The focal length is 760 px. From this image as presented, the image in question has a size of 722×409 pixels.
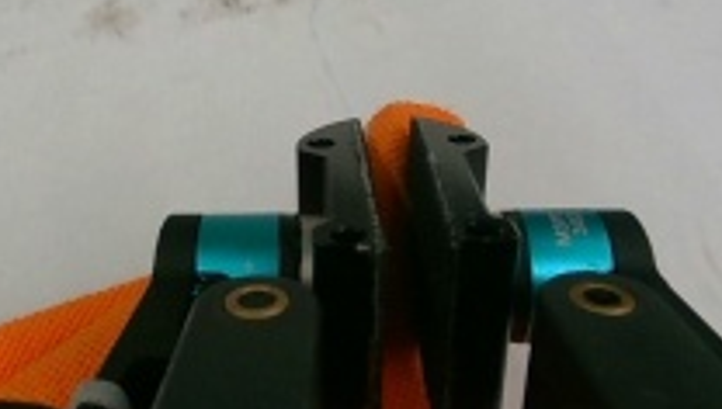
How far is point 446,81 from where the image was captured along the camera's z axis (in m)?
0.213

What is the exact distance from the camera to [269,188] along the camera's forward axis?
0.644 feet

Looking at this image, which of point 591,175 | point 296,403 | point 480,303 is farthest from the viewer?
point 591,175

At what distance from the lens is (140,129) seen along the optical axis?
0.210 m

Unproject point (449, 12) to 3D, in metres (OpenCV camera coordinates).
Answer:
(0.026, -0.057, 0.227)

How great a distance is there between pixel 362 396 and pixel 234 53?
15.5cm

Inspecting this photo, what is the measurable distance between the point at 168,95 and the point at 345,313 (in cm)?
14.7

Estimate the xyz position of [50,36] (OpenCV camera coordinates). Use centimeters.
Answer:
(-9.7, -5.3, 23.3)

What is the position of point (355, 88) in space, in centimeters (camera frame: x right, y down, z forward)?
(-0.2, -3.3, 21.3)

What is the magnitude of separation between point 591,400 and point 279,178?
0.141m

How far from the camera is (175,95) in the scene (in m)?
0.216

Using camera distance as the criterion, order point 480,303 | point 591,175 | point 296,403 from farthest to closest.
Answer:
point 591,175 → point 480,303 → point 296,403

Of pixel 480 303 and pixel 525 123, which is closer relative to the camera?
pixel 480 303

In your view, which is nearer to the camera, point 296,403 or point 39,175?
point 296,403

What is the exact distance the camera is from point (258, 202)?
19.4 cm

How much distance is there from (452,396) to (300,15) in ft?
0.535

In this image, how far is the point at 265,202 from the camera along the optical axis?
19.4 centimetres

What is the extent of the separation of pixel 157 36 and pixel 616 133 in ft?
0.446

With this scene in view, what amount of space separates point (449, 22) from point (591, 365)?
17.2 centimetres

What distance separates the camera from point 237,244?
94 mm

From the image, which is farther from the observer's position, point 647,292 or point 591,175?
point 591,175

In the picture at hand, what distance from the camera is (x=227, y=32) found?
0.750 ft

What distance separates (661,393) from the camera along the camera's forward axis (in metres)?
0.064
